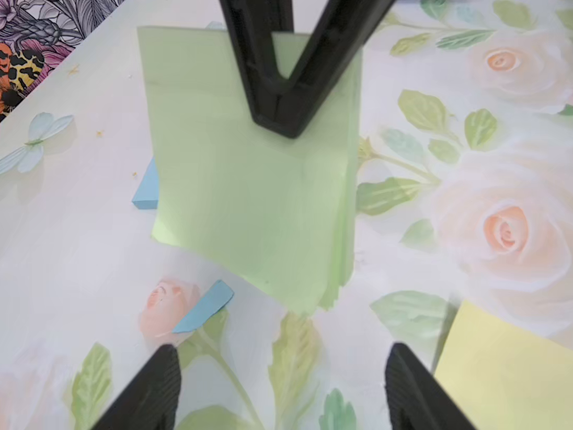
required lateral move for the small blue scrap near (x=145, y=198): left
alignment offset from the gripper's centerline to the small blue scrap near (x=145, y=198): 5 inches left and 3 inches down
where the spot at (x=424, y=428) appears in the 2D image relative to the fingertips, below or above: below
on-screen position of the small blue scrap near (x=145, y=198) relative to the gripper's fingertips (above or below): above
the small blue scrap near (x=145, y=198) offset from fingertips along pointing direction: 8 inches
